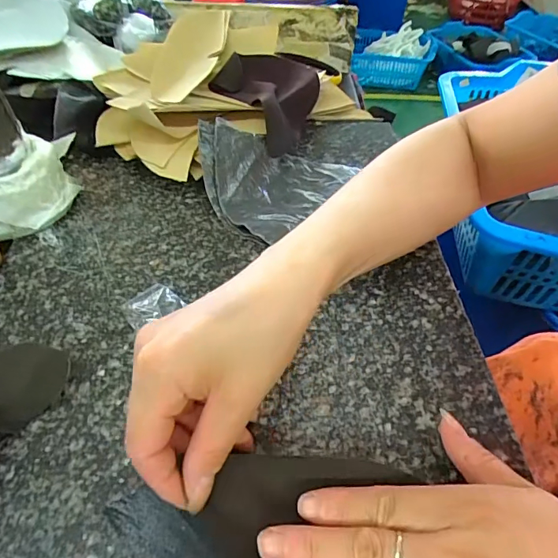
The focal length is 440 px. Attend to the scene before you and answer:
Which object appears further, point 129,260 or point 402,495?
point 129,260

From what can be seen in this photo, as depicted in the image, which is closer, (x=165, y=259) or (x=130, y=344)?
(x=130, y=344)

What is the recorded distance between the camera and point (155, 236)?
0.359 m

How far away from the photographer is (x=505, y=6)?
210.7 cm

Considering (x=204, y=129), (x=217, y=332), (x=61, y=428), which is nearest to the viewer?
(x=217, y=332)

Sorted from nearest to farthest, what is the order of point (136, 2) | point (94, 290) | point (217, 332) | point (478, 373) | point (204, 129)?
point (217, 332) → point (478, 373) → point (94, 290) → point (204, 129) → point (136, 2)

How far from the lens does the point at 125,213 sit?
376mm

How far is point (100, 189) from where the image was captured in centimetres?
39.6

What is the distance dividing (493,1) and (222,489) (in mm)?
2618

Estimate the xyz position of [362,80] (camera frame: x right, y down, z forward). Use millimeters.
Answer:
(369, -877, 1887)

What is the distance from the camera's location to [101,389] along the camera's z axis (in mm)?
272

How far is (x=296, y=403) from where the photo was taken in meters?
0.272

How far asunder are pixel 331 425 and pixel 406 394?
5.2cm

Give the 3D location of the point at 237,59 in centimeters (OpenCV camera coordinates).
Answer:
(-4.3, -22.3, 43.2)

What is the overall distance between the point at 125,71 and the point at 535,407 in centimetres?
48.3

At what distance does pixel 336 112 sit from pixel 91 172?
276mm

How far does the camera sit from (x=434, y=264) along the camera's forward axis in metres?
0.351

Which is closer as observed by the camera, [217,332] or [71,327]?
[217,332]

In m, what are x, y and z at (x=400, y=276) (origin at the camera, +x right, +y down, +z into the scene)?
(0.094, -0.002, 0.341)

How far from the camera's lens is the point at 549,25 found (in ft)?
6.554

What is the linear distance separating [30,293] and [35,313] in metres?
0.019

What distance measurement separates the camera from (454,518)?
20.8 centimetres
